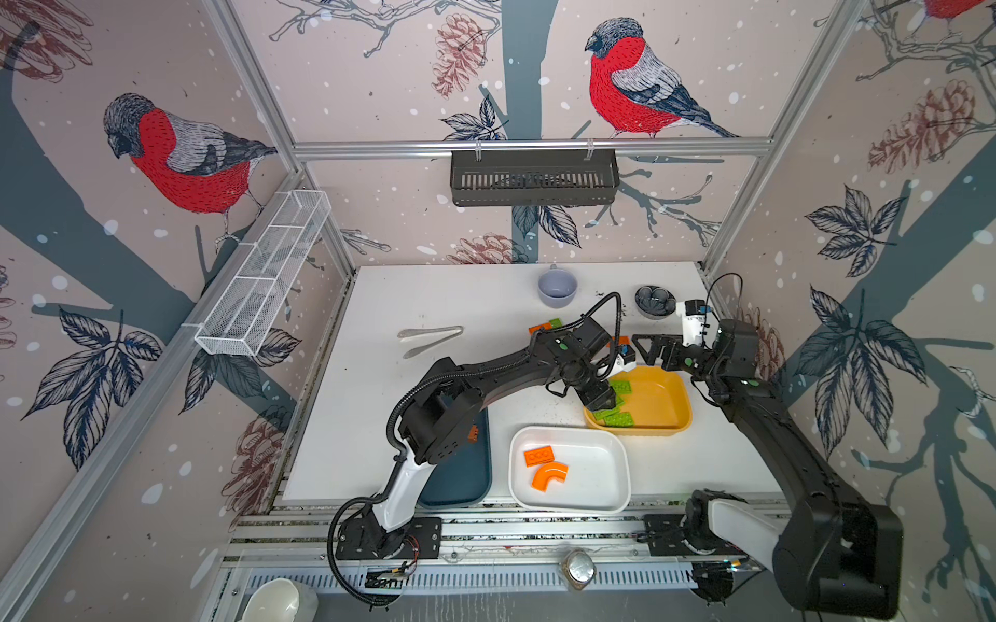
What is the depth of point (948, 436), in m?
0.56
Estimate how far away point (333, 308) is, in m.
1.21
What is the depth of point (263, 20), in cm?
77.7
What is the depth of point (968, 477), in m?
0.55
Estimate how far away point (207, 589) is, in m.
0.70
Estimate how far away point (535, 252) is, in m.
1.27
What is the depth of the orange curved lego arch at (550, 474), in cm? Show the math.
Edges: (532, 482), (569, 467)
True span ≈ 8.9 cm
Span in pixels = sqrt((569 - 532)^2 + (482 - 467)^2) = 40 px
Focal length ≈ 380 px
Depth = focal length * true span / span in pixels = 380 * 8.9 / 40 = 84.5 cm
